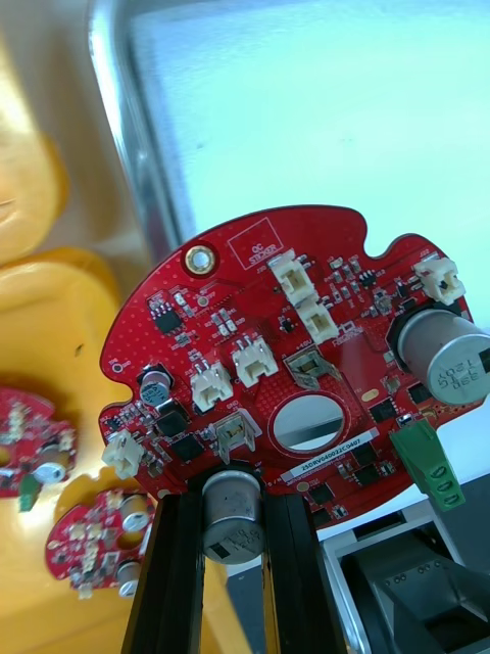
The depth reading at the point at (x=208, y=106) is 200 mm.
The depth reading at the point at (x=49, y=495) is 258 mm.
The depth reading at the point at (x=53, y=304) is 219 mm.
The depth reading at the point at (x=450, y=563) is 548 mm.
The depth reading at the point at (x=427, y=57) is 213 mm.
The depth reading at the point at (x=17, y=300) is 211 mm.
